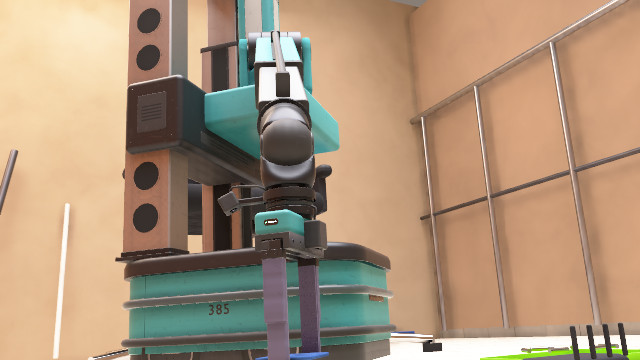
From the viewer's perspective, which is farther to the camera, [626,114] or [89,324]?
[89,324]

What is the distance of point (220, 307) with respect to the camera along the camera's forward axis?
1184 millimetres

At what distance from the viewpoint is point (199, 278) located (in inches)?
47.75

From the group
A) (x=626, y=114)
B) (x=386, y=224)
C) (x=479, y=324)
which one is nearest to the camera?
(x=626, y=114)

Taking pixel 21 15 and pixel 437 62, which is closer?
pixel 21 15

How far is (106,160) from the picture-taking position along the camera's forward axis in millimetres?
3219

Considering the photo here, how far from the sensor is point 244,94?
1.389 m

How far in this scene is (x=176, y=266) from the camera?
1.221m

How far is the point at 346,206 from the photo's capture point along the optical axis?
382.6 cm

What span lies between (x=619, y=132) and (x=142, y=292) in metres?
2.421

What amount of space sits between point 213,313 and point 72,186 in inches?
87.35

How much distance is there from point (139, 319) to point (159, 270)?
0.115 m

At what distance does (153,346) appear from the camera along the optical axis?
1.204 m

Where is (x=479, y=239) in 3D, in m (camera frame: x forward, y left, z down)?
(3.628, -0.975, 0.364)

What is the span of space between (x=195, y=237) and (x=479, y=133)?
178.2cm

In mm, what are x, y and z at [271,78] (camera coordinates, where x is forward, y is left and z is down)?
(1048, 86, -179)

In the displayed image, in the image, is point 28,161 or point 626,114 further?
point 28,161

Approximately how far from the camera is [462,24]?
12.788 ft

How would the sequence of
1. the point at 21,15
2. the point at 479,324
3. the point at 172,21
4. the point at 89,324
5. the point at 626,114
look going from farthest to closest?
the point at 479,324 → the point at 21,15 → the point at 89,324 → the point at 626,114 → the point at 172,21

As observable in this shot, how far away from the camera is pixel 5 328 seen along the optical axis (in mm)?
2819

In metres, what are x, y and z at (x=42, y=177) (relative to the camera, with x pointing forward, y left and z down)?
(3.054, 1.427, -0.013)

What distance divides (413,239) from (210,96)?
2.794 m

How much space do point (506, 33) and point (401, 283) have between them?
168.5cm
